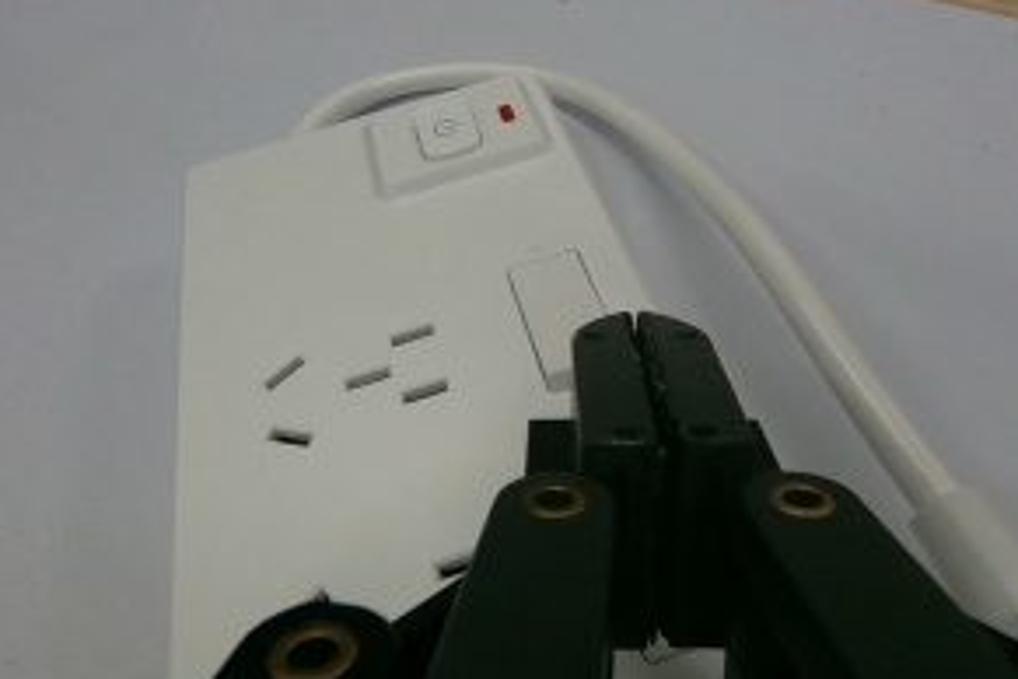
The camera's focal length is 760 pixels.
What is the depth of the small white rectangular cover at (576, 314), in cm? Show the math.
Actual span ≈ 1.5 cm
Opposite edges: (526, 332), (605, 304)
Apparent span = sqrt((605 - 526)^2 + (332 - 304)^2) = 84 px
Distance from the camera = focal length * actual span / apparent span = 760 * 1.5 / 84 = 13.6 cm
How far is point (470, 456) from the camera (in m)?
0.117
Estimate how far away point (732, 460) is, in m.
0.076
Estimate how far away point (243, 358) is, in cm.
13.6
